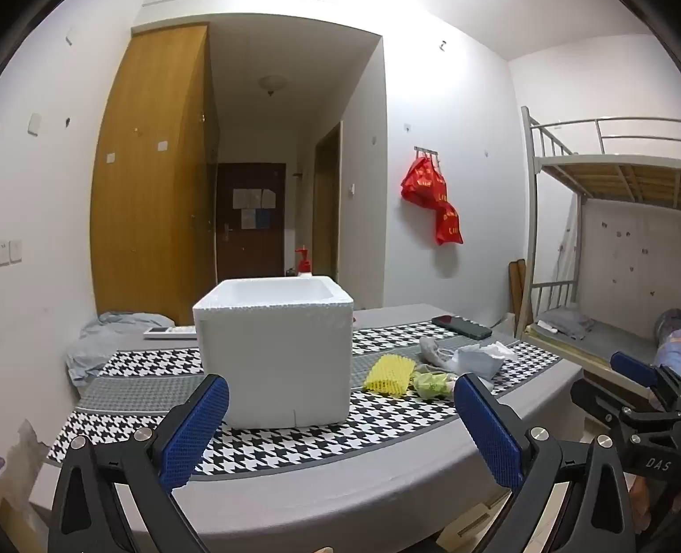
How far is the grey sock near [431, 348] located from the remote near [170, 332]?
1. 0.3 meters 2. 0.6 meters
2. 0.6 meters
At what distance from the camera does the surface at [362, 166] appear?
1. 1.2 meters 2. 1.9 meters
2. 1.9 meters
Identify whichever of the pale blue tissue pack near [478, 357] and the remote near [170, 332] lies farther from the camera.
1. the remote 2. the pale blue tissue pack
1. the remote
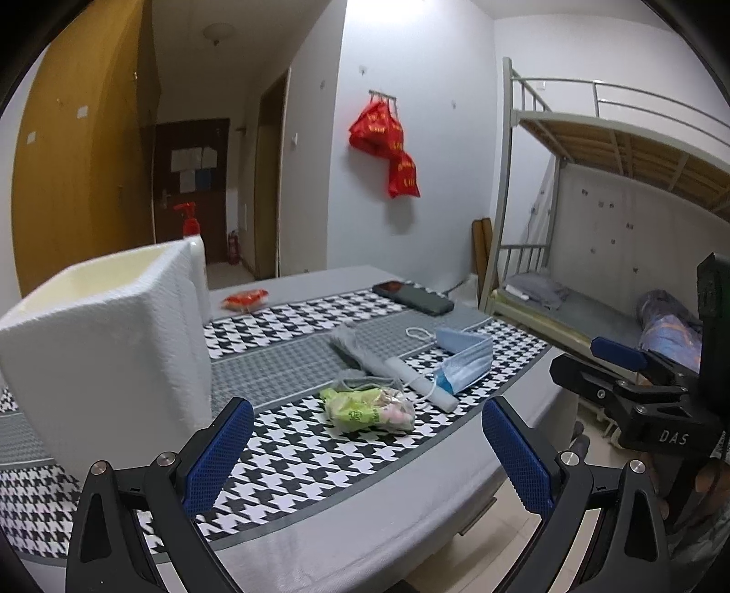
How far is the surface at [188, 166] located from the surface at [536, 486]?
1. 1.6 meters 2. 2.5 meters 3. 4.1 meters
3. 4.1 meters
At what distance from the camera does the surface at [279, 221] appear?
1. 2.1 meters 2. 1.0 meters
1. 2.1 meters
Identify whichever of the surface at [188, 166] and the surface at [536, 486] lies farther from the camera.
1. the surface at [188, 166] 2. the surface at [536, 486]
1. the surface at [188, 166]
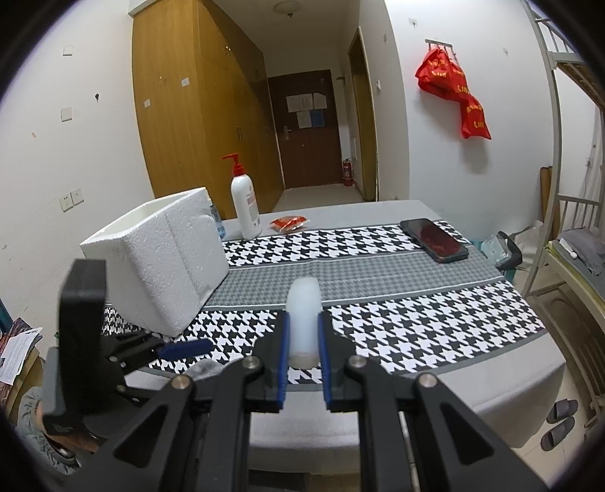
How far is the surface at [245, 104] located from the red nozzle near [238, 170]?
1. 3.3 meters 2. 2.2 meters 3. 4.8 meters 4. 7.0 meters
2. 2.2 meters
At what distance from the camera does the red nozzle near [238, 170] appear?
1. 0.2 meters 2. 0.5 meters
2. 0.5 meters
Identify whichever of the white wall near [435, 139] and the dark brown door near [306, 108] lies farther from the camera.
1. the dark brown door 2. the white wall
1. the dark brown door
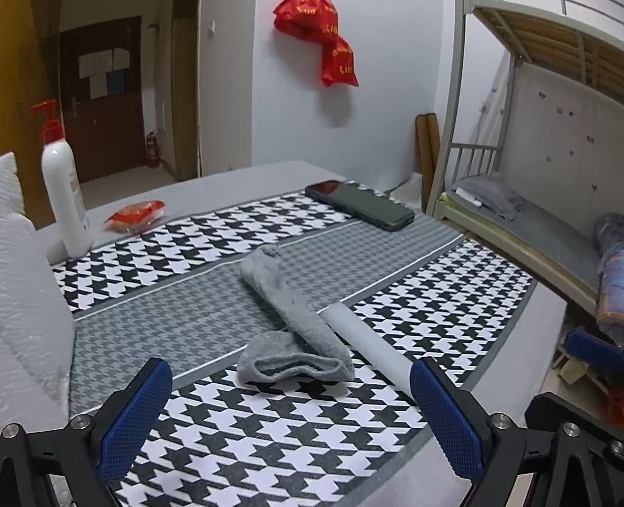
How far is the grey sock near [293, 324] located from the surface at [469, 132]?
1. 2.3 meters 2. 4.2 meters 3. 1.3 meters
1. 2.3 meters
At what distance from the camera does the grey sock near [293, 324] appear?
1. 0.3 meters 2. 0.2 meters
2. 0.2 meters
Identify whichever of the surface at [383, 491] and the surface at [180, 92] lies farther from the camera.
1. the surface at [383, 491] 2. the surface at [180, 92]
2. the surface at [180, 92]
